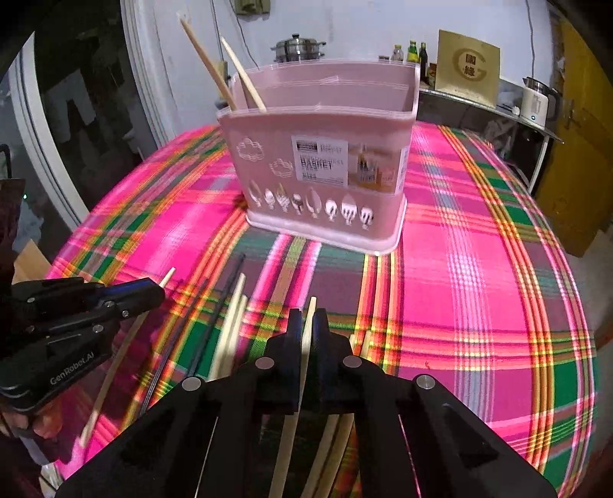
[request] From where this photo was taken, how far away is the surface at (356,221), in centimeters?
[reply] 17.3 cm
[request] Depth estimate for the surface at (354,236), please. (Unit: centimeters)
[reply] 18.3 cm
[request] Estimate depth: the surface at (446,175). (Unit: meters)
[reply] 0.255 m
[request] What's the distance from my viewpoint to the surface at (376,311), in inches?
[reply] 5.9 in
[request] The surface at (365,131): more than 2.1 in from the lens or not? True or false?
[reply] true
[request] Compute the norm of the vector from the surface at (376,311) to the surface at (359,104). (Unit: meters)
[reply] 0.146 m
